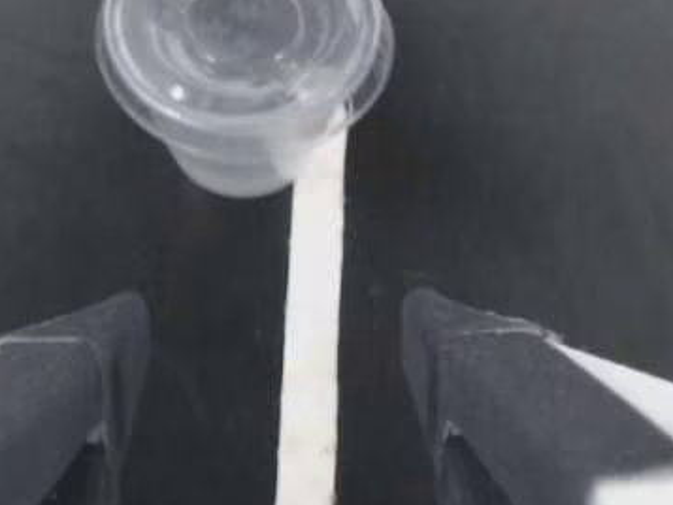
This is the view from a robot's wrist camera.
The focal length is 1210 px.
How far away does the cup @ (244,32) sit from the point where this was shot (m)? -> 0.193 m.
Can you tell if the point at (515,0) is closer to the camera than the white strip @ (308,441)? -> No.
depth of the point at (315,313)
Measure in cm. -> 20.6 cm.
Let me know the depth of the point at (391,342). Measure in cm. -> 20.5 cm.
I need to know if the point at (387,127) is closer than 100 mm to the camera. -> No.
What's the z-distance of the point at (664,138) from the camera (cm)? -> 22.6 cm.
